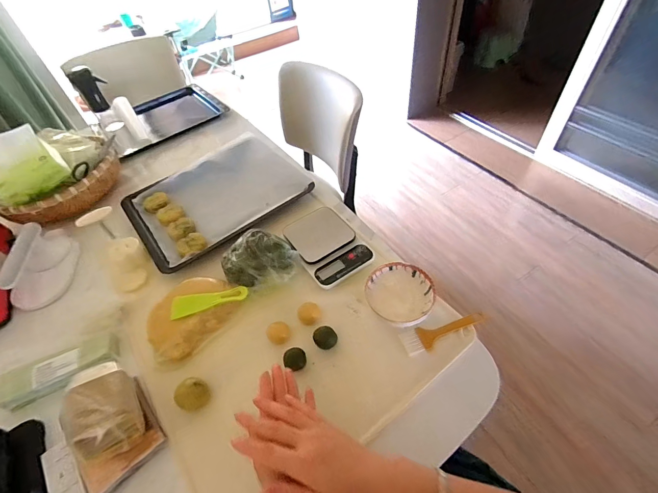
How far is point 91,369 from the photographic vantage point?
48.5 centimetres

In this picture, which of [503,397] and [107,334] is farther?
[503,397]

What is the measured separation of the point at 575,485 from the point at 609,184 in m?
1.366

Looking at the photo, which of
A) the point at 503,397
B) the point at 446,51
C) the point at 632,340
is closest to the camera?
the point at 503,397

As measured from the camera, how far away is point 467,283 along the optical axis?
1.458 meters

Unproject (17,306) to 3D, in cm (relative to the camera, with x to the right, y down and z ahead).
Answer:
(-63.7, 12.3, 68.0)

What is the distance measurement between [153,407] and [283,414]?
10.73 inches

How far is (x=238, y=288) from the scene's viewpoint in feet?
2.024

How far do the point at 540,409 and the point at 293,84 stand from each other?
4.569ft

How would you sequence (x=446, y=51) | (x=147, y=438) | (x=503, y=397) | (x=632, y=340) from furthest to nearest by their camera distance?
(x=446, y=51) → (x=632, y=340) → (x=503, y=397) → (x=147, y=438)

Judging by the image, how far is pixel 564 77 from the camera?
5.494 feet

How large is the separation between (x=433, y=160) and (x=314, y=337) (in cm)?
170.7

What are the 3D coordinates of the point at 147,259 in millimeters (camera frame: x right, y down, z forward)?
(-388, 29, 710)

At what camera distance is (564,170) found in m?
1.789

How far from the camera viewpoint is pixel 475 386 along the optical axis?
0.516 m

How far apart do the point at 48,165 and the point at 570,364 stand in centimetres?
170.5

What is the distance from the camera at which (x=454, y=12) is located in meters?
1.931

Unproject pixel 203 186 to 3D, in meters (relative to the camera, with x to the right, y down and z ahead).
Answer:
(-0.325, -0.156, 0.860)

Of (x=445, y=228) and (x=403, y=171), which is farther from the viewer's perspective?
(x=403, y=171)

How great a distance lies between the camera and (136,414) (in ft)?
1.563

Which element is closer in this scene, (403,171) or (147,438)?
(147,438)

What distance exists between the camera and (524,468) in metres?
1.021

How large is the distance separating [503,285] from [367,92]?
1.696 m
